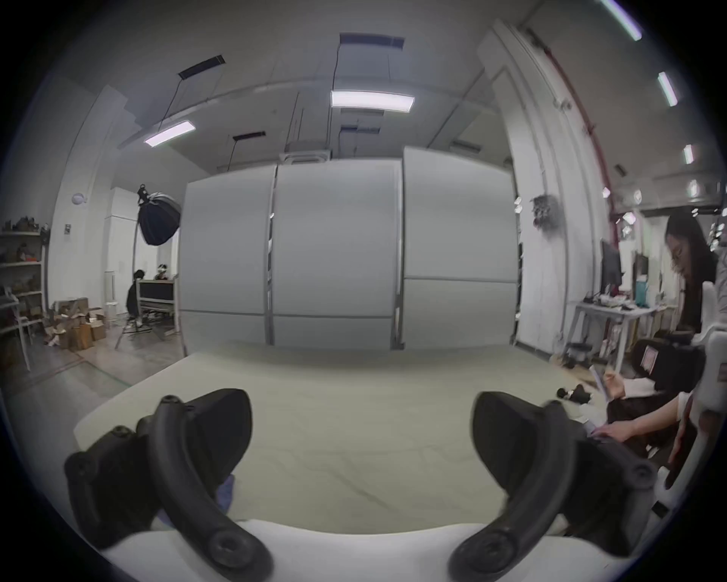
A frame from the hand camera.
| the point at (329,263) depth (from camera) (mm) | 954 |
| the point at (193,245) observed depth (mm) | 931 |
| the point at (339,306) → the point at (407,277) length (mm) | 338 |
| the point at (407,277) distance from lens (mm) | 969 |
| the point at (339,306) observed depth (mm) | 974 |
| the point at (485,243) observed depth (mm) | 971 |
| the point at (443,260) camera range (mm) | 969 |
